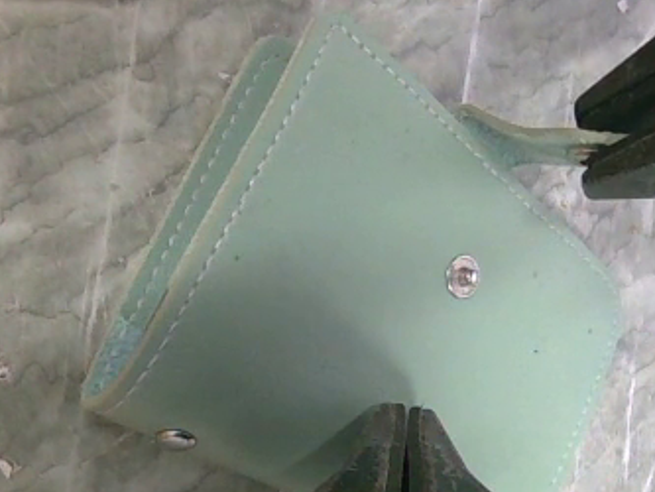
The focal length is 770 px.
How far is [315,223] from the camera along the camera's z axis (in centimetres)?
13.5

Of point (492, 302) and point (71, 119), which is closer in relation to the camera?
point (71, 119)

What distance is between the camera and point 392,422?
0.421ft

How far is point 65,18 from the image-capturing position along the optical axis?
0.131 metres

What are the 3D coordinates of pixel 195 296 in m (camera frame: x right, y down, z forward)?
(-0.021, 0.008, 0.125)

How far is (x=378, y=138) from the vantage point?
143 mm

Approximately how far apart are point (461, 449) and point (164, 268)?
0.232ft

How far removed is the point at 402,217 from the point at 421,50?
0.044 meters

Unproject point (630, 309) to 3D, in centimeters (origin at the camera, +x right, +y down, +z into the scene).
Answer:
(8.6, 1.8, 21.0)

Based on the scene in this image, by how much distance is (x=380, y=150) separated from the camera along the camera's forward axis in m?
0.143

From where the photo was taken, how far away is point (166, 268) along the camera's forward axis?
135 mm

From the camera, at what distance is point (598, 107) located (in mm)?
132

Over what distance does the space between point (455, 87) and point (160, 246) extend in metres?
0.077

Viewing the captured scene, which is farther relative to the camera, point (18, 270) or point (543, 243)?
point (543, 243)

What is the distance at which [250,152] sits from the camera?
0.129 meters

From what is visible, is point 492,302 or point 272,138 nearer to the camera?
point 272,138

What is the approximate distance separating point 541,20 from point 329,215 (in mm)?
88
